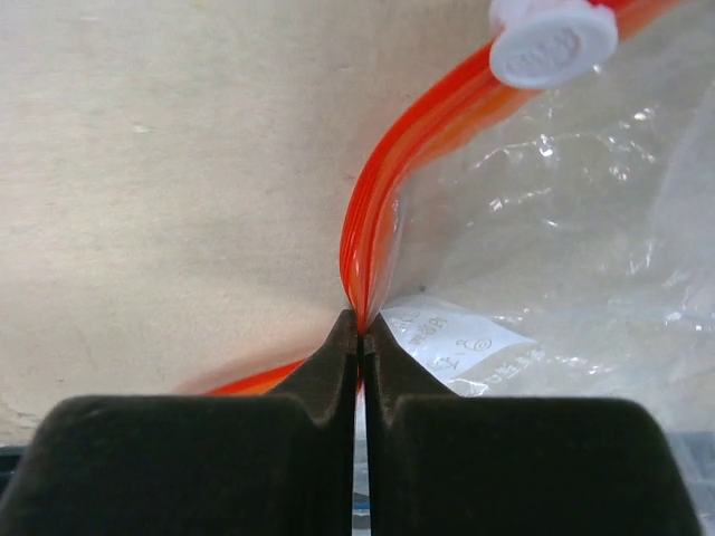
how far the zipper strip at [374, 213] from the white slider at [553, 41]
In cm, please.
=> ~5.6 cm
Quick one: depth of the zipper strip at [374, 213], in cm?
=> ~11.8 cm
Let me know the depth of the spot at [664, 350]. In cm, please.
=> ~16.6 cm
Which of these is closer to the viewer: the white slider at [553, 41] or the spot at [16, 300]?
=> the white slider at [553, 41]
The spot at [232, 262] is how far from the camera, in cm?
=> ~13.6 cm
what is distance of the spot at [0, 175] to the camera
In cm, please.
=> ~11.5 cm
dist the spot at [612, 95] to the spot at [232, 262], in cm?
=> ~11.0 cm
